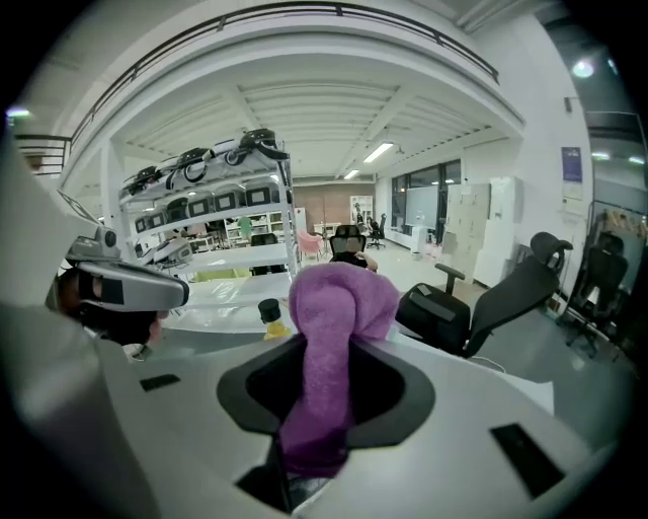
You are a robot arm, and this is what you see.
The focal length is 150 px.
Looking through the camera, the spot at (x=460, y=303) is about 0.888 meters away.
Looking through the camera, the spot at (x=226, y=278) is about 1.908 meters away.
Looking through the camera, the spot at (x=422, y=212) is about 4.006 meters away.
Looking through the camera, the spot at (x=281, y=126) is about 2.029 meters away.
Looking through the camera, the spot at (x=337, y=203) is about 5.400 meters away.
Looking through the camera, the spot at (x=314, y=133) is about 2.420 meters away.
